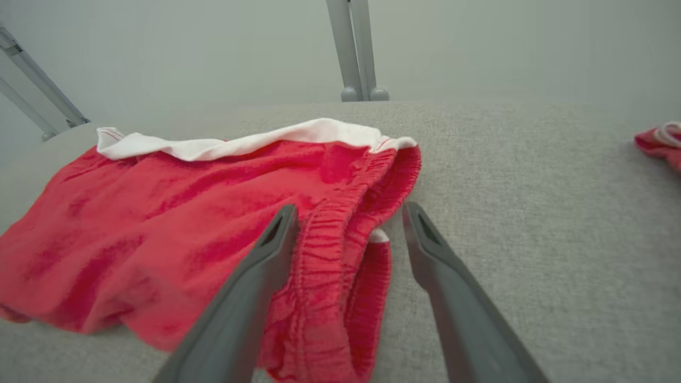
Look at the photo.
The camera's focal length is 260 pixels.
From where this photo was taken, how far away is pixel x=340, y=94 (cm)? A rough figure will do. 61 cm
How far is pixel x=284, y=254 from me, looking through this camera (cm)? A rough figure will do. 9 cm
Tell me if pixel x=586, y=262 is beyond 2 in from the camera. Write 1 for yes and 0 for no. 1
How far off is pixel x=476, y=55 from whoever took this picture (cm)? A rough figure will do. 46 cm
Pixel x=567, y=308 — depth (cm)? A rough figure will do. 10 cm
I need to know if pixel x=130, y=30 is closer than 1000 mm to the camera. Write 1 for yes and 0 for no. 1
